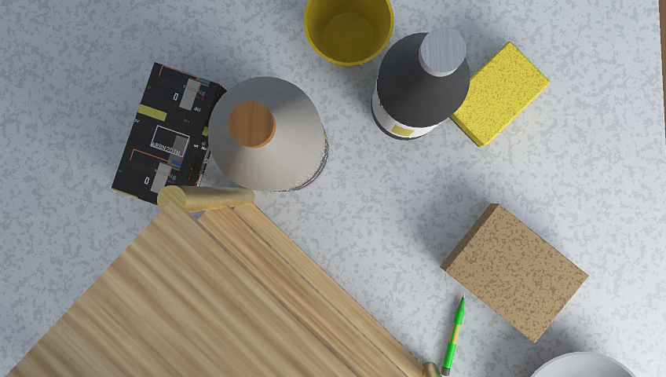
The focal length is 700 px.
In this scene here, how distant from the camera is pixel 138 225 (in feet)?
2.528

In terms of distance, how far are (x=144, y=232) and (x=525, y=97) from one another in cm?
44.6

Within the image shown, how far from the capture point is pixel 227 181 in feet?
2.522

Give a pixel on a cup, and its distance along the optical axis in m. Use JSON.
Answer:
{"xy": [348, 29], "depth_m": 0.763}

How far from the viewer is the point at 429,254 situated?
0.764 metres

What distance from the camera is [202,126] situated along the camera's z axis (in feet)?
2.285

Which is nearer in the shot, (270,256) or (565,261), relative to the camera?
(270,256)

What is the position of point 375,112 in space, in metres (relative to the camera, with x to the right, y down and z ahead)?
(0.043, -0.076, 0.703)

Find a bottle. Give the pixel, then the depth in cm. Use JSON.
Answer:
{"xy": [268, 136], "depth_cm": 45.6}

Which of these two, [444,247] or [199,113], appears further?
[444,247]

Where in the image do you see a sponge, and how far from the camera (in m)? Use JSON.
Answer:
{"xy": [499, 94], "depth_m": 0.726}

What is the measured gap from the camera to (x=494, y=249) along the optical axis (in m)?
0.721

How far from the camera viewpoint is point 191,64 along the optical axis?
2.527 feet

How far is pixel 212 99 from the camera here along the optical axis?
0.697 meters

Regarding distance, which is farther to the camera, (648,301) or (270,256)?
(648,301)

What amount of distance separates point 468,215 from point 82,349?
451 mm

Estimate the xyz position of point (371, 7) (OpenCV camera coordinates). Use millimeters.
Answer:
(40, -189, 728)

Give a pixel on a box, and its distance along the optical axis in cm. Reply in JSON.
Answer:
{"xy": [168, 134], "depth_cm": 69.7}

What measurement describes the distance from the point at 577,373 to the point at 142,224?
0.501m

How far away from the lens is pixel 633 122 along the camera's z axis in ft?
2.494

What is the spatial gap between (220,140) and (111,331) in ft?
0.508
